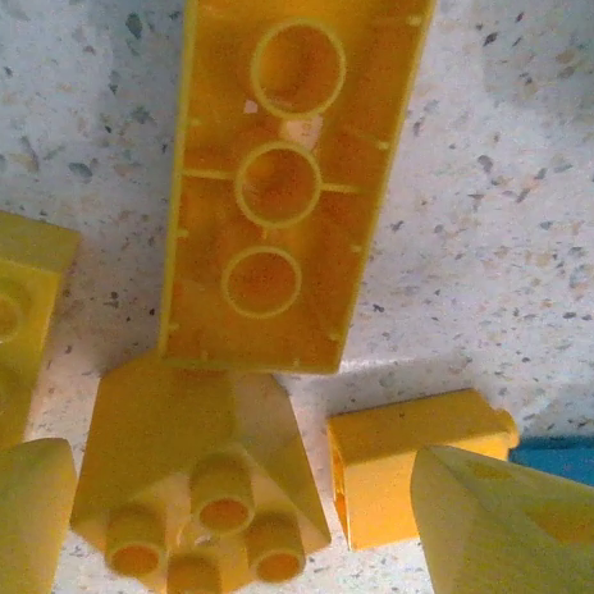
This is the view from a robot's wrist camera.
**Question:** If a tracker's offset is estimated x minus true x (rightward positive), and it put the estimate on the long yellow brick @ column 293, row 172 when the truth was the yellow sloped brick @ column 197, row 473, is the offset positive or negative?
**Answer:** Positive

**Question:** If the long yellow brick @ column 293, row 172 should be pushed away from the yellow sloped brick @ column 197, row 473, do the fingers go on its left or right side in the camera image?
**Answer:** Left

**Question:** If the two were slid sideways, each keeping its distance from the camera, until they overlapped in the picture, which of the long yellow brick @ column 293, row 172 or the blue brick @ column 581, row 464 would be on top?
**Answer:** The long yellow brick

**Question:** Rejecting the object shown lower in the frame, which of the blue brick @ column 581, row 464 or the long yellow brick @ column 293, row 172 would be chosen?
**Answer:** The long yellow brick

